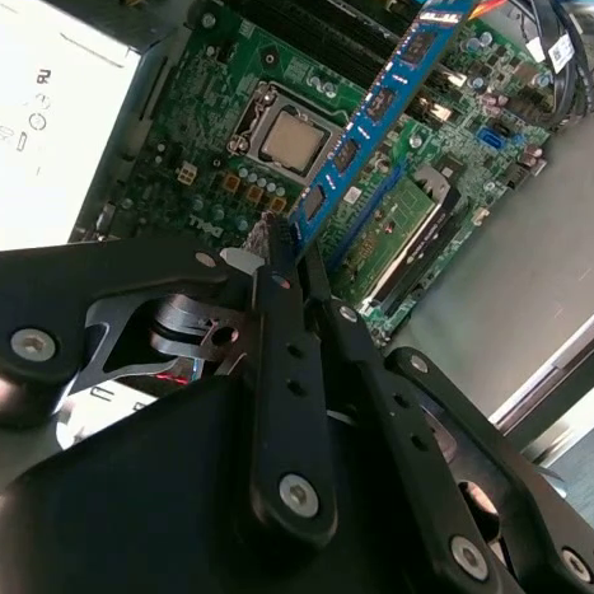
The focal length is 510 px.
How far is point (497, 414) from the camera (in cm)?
26.8
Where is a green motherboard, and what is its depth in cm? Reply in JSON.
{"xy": [202, 181], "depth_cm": 35.2}
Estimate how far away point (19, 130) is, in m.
0.19
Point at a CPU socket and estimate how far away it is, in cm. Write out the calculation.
Pixel: (281, 132)
Edges: (269, 166), (302, 102)
Apparent size = √((302 - 269)² + (166 - 102)²) = 72 px
True size ≈ 4.6 cm
Depth = focal length × true size / apparent size = 510 × 4.6 / 72 = 32.6 cm
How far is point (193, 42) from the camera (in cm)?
30.9
